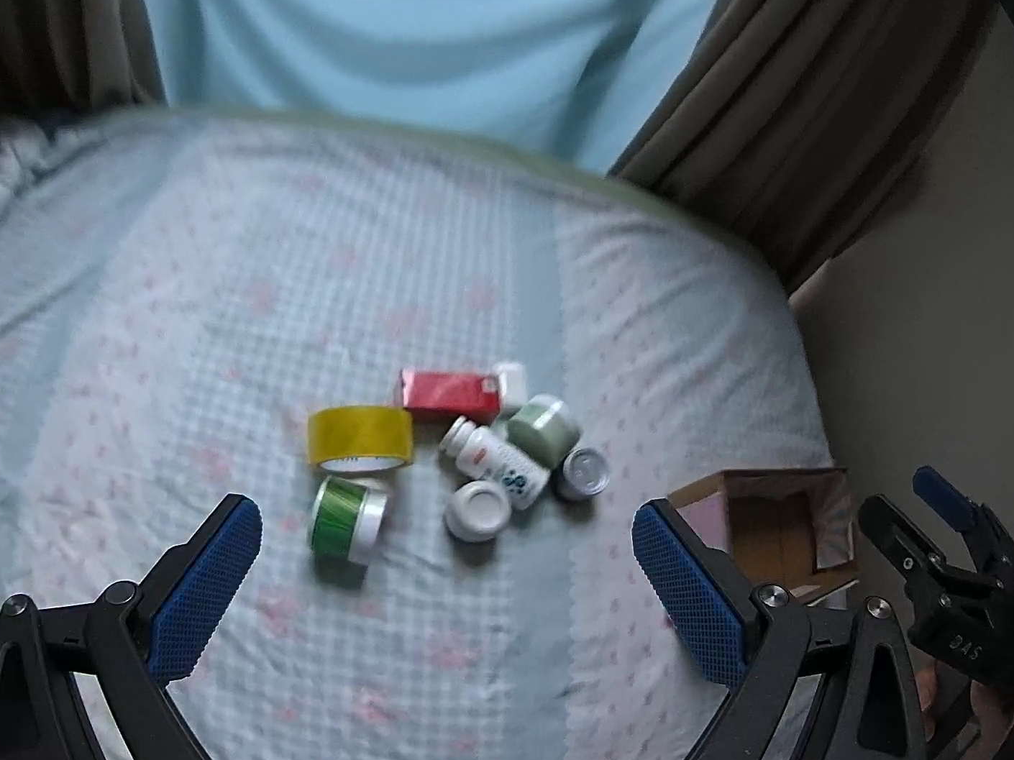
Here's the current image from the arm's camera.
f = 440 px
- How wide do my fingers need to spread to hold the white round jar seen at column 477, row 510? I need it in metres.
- About 0.06 m
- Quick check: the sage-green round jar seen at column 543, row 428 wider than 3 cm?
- Yep
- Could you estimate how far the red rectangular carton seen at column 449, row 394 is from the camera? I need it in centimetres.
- About 45 cm
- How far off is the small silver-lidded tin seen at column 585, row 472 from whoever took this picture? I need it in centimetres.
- About 46 cm
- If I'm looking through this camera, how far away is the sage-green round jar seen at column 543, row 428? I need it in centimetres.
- About 45 cm
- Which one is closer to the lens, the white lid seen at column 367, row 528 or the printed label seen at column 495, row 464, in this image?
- The white lid
